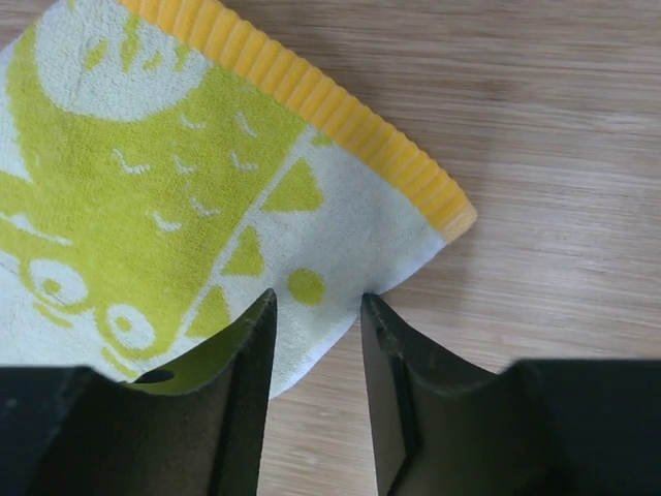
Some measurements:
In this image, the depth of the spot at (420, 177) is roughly 13 centimeters.
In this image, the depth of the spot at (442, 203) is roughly 13 centimeters.
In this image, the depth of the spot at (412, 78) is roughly 12 centimeters.
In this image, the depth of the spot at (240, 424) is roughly 8 centimeters.
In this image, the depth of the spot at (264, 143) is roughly 13 centimeters.
